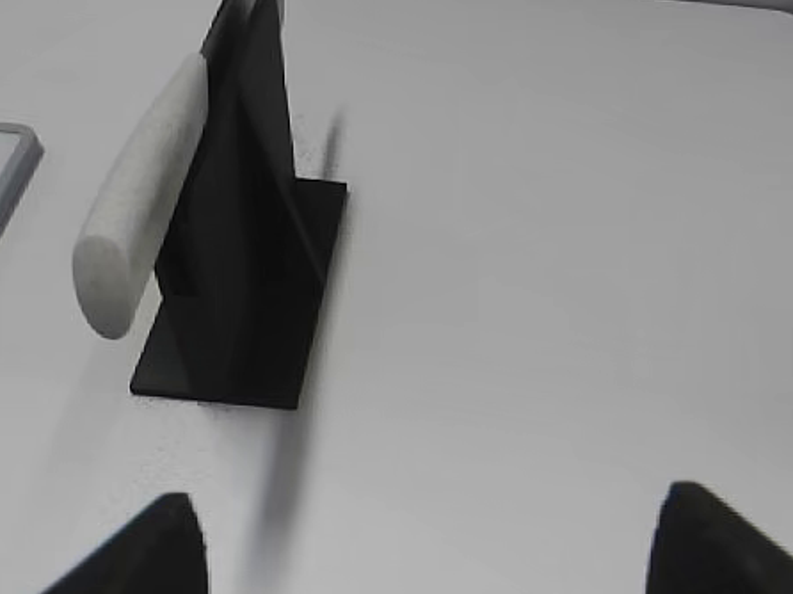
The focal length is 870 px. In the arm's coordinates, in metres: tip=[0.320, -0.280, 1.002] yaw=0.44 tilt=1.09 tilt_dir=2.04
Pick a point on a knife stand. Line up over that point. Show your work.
Knife stand: pixel (244, 251)
Where the gripper would land: below the picture
Gap right in the picture ~ -0.088 m
Gap up in the picture ~ 0.233 m
Picture right, in the arm's axes = (cos(yaw), sin(yaw)) = (cos(0.44), sin(0.44)) = (0.905, 0.426)
Picture up, in the arm's axes = (-sin(yaw), cos(yaw)) = (-0.426, 0.905)
Move = gap right * picture right + gap up * picture up = -0.088 * (0.905, 0.426) + 0.233 * (-0.426, 0.905) = (-0.179, 0.173) m
Goal = tip + move = (0.320, -0.280) + (-0.179, 0.173) = (0.141, -0.107) m
Length of the move = sqrt((-0.179)**2 + 0.173**2) = 0.249 m
Lined up already (within 0.02 m)? 0.249 >= 0.02, so no
